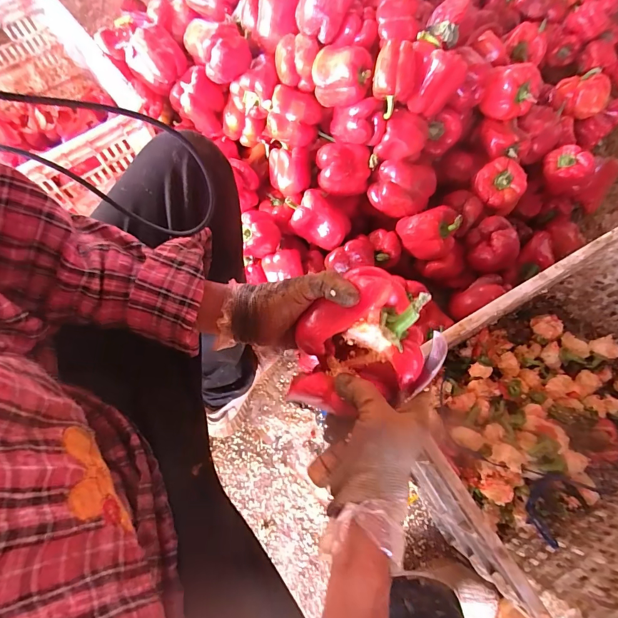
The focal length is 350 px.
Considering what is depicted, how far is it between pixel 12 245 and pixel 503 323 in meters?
0.81

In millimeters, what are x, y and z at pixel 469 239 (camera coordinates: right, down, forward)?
(309, -133, 684)

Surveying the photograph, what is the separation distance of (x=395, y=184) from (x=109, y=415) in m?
0.58

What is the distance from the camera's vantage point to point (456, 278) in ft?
2.47

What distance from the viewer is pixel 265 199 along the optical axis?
2.514ft

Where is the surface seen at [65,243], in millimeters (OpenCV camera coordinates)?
(-206, -55, 299)

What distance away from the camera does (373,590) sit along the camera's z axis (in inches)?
9.16

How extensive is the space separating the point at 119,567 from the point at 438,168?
0.83m

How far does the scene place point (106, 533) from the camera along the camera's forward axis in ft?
0.67

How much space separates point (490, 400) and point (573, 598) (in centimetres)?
29.0

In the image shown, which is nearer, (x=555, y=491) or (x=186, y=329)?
(x=186, y=329)

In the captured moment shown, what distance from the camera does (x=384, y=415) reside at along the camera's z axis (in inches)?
11.13

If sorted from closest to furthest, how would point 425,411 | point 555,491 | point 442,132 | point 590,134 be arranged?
1. point 425,411
2. point 555,491
3. point 442,132
4. point 590,134

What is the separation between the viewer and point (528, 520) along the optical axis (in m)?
0.59

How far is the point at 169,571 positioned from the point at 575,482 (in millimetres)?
645

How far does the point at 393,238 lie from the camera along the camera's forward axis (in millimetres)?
697

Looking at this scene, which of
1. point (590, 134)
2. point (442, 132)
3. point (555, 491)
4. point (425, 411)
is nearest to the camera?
point (425, 411)

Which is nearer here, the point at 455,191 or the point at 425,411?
the point at 425,411

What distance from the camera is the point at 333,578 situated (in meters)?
0.24

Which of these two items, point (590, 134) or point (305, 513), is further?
point (590, 134)

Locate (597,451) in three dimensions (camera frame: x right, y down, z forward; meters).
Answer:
(0.520, 0.257, 0.639)

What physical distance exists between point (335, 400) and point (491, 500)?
46.4 cm

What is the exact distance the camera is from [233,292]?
0.34 m
